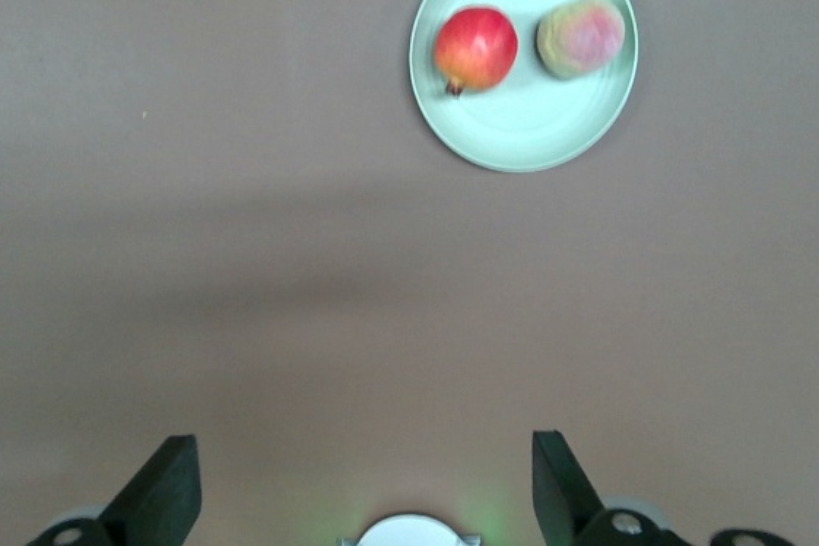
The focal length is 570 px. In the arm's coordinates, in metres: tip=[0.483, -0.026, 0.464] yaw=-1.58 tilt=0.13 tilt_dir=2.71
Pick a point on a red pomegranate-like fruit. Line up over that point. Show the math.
Red pomegranate-like fruit: pixel (476, 44)
Spot straight below the gripper: (412, 189)
Error right in the image ≈ 0.060 m
Error up in the image ≈ 0.144 m
Image right, in the arm's axes = (cos(yaw), sin(yaw)) = (cos(-1.58), sin(-1.58)) = (-0.009, -1.000)
Image up, in the arm's axes = (-sin(yaw), cos(yaw)) = (1.000, -0.009)
Move = error right * image right + error up * image up = 0.060 * (-0.009, -1.000) + 0.144 * (1.000, -0.009) = (0.143, -0.061) m
New position = tip + move = (0.483, -0.026) + (0.143, -0.061) = (0.626, -0.087) m
Distance to move = sqrt(0.143^2 + (-0.061)^2) = 0.155 m
Lined up before moving (within 0.02 m)? 0.155 >= 0.02, so no
